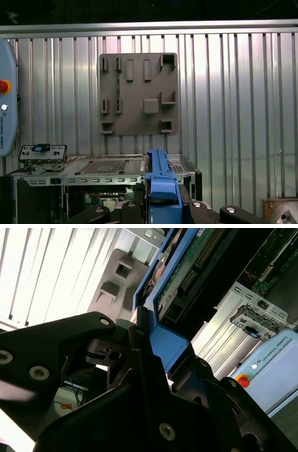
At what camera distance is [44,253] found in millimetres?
444

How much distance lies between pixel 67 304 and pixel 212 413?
1.591 feet

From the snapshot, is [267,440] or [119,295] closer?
[267,440]

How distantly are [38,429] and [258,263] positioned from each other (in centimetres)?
45.7

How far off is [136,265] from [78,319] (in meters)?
0.38

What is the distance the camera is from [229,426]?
0.08m

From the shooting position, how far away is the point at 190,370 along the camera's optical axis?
4.97 inches

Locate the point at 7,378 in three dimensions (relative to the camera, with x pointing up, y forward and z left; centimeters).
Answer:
(-1.2, 6.1, 4.2)

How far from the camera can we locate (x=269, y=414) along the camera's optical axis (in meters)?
0.65

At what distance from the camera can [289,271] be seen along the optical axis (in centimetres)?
44.1

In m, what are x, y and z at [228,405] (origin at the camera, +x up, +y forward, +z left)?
(-0.029, 0.092, -0.035)

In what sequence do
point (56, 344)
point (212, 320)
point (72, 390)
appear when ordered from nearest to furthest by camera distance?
1. point (56, 344)
2. point (212, 320)
3. point (72, 390)

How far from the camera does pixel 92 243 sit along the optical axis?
0.44 m

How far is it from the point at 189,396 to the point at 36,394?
0.08 metres

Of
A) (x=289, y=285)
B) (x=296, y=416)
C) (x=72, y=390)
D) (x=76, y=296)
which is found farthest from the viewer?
(x=296, y=416)

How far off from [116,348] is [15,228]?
1.523 ft

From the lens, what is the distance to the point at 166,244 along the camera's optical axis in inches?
8.72

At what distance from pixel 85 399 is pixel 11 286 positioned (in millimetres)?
1087

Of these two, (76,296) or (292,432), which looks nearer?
(76,296)

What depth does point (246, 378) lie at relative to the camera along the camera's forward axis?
550mm

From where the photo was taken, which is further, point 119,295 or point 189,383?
point 119,295

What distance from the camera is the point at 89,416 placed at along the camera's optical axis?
6.5 centimetres

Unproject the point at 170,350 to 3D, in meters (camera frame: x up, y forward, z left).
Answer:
(-0.007, 0.134, -0.014)
